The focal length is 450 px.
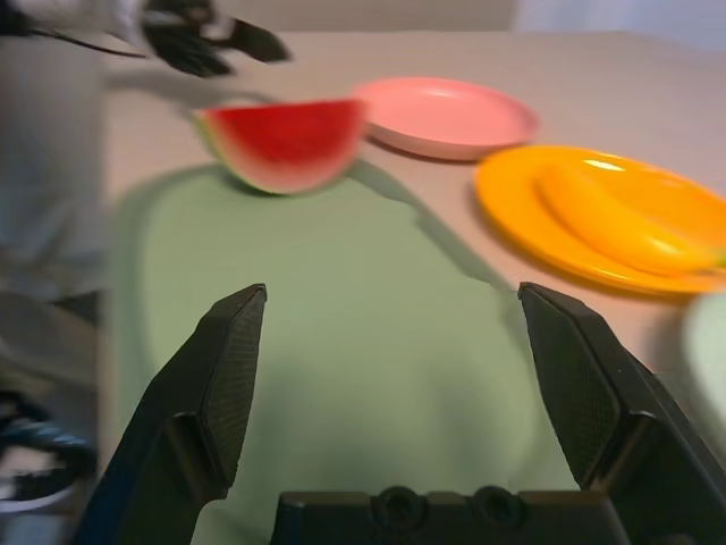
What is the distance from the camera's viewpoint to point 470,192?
0.361 metres

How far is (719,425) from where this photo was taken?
192 mm

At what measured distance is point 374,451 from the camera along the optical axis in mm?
185

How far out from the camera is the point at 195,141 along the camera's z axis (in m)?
0.394

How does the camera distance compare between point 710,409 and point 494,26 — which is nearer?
point 710,409

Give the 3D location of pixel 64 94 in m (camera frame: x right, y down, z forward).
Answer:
(-0.641, -0.387, 0.966)

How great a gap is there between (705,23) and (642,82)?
14.43 inches

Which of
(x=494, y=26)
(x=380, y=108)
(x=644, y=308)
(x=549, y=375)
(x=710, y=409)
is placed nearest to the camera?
(x=549, y=375)

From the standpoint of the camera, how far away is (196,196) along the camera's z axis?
31.5 centimetres

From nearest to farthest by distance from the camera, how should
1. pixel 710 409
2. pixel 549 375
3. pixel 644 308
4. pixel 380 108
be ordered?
pixel 549 375, pixel 710 409, pixel 644 308, pixel 380 108

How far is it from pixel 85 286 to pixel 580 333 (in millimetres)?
1418

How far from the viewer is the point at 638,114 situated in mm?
518

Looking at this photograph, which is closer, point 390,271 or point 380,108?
point 390,271

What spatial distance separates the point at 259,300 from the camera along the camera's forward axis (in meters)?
0.121

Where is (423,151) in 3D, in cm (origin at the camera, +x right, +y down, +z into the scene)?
(5.8, -10.4, 38.6)

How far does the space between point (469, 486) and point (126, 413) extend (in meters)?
0.145

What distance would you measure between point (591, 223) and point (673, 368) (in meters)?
0.102

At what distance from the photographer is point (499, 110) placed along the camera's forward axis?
46.9 centimetres

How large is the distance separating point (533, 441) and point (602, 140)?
0.373 metres

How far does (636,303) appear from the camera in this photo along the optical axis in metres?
0.270

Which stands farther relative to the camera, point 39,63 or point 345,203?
point 39,63

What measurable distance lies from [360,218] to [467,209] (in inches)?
3.45

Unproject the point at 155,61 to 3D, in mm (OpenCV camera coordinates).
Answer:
(-250, -261, 550)
